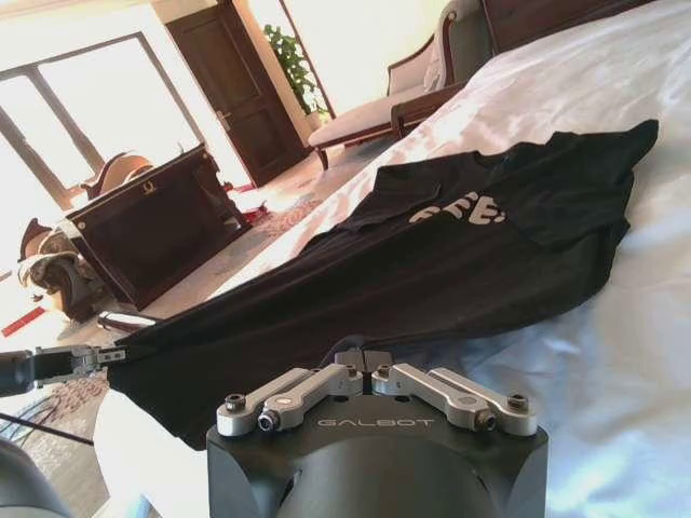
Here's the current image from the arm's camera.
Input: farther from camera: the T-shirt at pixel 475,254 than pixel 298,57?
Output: No
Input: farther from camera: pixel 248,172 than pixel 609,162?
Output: Yes
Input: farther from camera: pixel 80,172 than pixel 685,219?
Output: Yes
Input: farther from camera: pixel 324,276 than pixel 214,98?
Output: No
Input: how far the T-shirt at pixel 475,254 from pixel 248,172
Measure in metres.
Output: 4.93
